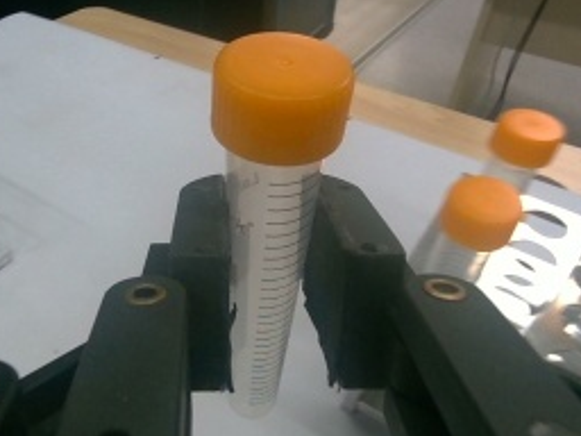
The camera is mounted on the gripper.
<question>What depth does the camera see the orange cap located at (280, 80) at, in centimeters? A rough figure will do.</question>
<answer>6 cm.</answer>
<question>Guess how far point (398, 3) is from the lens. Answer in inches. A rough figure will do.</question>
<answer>104 in.</answer>
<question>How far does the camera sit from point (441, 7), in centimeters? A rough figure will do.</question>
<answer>263 cm.</answer>
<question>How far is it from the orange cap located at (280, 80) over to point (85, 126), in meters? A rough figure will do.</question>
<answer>0.35 m.</answer>
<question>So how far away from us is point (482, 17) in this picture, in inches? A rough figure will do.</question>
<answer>56 in.</answer>
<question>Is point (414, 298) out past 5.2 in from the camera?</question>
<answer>No.</answer>
